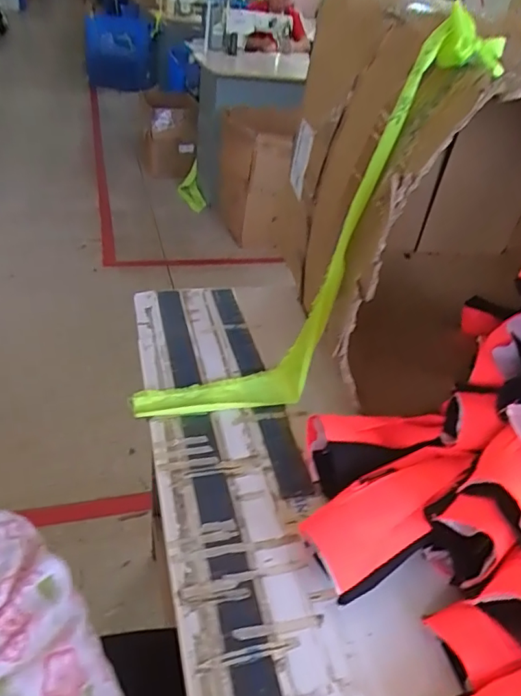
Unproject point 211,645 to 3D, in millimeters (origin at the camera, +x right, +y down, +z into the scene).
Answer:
(-41, 253, 438)

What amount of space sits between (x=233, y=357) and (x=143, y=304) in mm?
190

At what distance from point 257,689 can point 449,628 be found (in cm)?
17.1

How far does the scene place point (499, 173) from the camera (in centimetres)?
102.7

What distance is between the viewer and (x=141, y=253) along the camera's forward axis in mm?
2568

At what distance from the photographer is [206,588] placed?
0.478 metres

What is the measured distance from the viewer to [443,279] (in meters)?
1.147

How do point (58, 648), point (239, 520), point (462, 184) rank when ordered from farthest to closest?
point (462, 184) → point (239, 520) → point (58, 648)

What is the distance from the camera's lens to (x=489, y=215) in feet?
3.561

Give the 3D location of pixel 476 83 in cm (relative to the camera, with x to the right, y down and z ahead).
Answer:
(18.3, -22.4, 43.4)

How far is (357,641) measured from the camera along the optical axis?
45.4cm

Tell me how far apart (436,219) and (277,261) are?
58.70 inches

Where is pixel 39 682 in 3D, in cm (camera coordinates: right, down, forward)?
(-12.0, 18.3, 28.2)

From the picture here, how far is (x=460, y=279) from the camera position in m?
1.157

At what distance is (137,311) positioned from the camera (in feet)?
2.736

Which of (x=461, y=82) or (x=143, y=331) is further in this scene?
(x=143, y=331)

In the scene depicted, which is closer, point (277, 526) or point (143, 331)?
point (277, 526)

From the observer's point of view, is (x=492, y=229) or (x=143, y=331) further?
(x=492, y=229)

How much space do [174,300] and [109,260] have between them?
151.7 centimetres

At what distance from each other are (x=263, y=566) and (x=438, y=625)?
0.538 ft

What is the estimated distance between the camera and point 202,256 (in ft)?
8.553

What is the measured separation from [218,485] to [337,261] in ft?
0.930

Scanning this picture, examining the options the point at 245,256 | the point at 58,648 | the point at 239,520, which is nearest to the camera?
the point at 58,648
